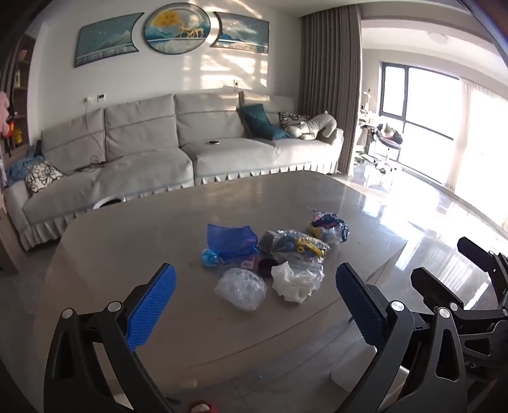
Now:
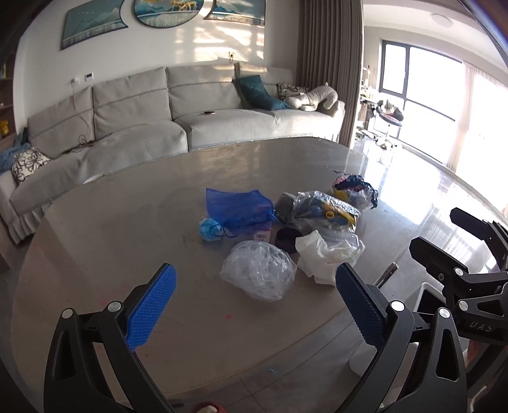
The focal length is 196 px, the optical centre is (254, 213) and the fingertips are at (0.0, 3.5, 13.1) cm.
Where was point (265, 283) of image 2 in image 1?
[244, 297]
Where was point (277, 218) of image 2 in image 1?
[260, 251]
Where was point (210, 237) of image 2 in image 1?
[209, 263]
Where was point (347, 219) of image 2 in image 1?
[315, 252]
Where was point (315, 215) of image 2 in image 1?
[289, 250]
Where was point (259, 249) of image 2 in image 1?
[242, 274]
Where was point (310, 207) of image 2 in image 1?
[285, 243]
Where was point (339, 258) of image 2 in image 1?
[302, 283]
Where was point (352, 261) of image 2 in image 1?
[313, 285]
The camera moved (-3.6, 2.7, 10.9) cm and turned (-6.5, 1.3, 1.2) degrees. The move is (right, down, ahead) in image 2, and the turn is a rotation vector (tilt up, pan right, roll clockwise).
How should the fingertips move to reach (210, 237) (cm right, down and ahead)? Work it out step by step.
Match in image 1: (209, 263)
Lens distortion: small
Corrected for the turn = (209, 263) rotated by (6.5, -1.3, -1.2) degrees = (206, 241)
Disparity in x = 206 - 210 = -4 px, too small to triangulate
Estimated depth ~ 31.9 cm
Right of the camera ~ -7.4 cm
Down from the camera ~ 4.0 cm
Offset = (right, down, depth) - fingertips = (-7.4, 4.0, 31.9) - (0.0, 3.5, 13.1) = (-7.4, 0.5, 18.8) cm
Between the fingers? no
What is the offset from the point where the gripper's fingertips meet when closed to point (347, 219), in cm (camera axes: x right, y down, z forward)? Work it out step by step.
Match in image 1: (315, 252)
Lens distortion: too large to triangulate
Estimated depth ~ 32.7 cm
Right of the camera ~ 16.8 cm
Down from the camera ~ 1.1 cm
Offset = (right, down, depth) - fingertips = (16.8, 1.1, 32.7) - (0.0, 3.5, 13.1) = (16.8, -2.4, 19.6) cm
Between the fingers? no
